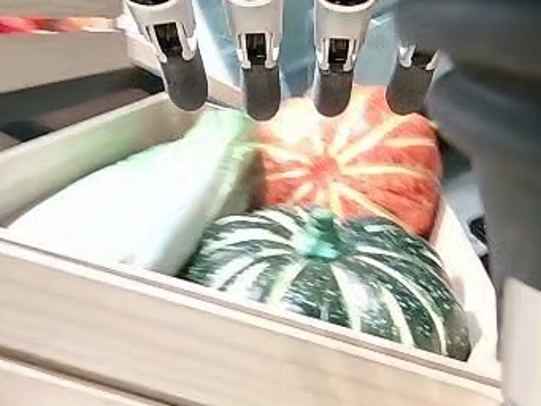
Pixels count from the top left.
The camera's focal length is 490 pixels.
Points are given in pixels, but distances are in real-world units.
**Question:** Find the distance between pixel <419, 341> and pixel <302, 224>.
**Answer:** Approximately 12.8 centimetres

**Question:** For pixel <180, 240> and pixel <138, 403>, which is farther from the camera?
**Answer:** Pixel <180, 240>

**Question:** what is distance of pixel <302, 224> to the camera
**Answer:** Approximately 37.2 centimetres

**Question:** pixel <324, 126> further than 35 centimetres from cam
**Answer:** Yes

